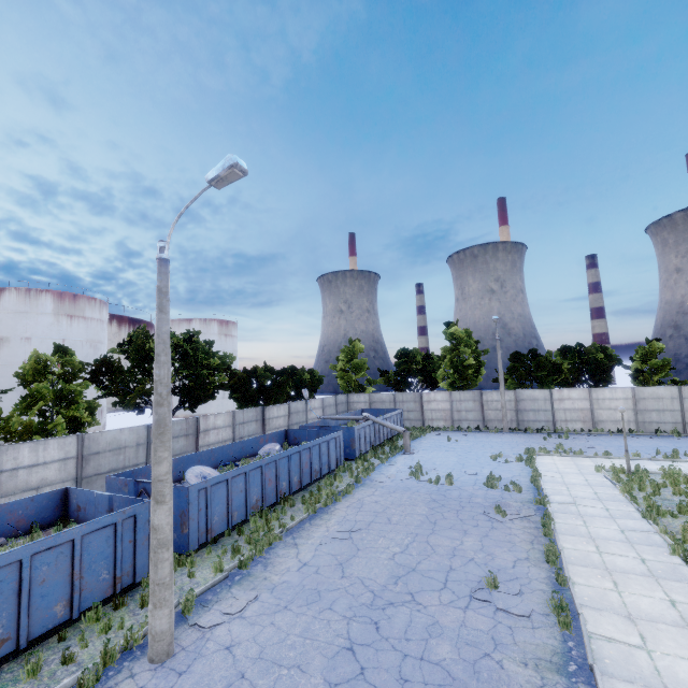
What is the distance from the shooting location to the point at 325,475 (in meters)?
19.7

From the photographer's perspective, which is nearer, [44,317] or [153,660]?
[153,660]

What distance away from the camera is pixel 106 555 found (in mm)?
8977

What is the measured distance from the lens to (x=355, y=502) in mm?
15523

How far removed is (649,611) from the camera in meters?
7.86

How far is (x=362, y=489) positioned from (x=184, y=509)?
347 inches

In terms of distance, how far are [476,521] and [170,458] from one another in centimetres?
1112

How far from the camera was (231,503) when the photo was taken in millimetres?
12992

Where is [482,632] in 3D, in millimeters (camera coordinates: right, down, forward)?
(2991, 6250, 7449)

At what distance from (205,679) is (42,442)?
39.1 feet

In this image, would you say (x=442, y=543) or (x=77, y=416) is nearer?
(x=442, y=543)

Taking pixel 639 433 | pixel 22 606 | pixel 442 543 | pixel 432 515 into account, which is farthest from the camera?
pixel 639 433

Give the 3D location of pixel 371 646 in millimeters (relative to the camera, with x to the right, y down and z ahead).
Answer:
(574, 6340, 7207)

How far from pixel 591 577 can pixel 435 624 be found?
4.77 metres

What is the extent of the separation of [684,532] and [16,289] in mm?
55949

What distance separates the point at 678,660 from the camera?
6.52 metres

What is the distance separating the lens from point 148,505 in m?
10.0

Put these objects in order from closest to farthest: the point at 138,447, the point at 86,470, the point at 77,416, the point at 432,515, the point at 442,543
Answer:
the point at 442,543
the point at 432,515
the point at 86,470
the point at 138,447
the point at 77,416

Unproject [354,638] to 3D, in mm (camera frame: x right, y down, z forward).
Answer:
(222, 6383, 7469)

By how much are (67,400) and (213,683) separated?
16944 mm

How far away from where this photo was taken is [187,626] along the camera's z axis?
26.5 ft

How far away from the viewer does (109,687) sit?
6520 millimetres

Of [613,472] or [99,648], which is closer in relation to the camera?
[99,648]
